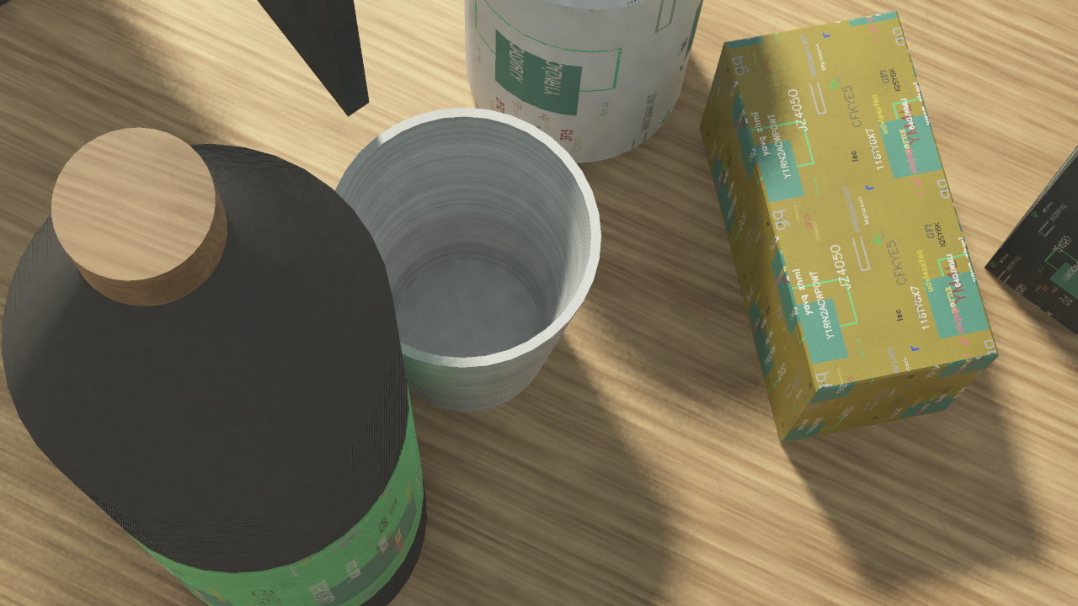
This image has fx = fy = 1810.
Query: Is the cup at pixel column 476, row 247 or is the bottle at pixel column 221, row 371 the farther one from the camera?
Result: the cup
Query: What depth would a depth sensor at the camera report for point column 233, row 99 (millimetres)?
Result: 674mm
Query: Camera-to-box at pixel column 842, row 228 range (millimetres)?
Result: 586mm
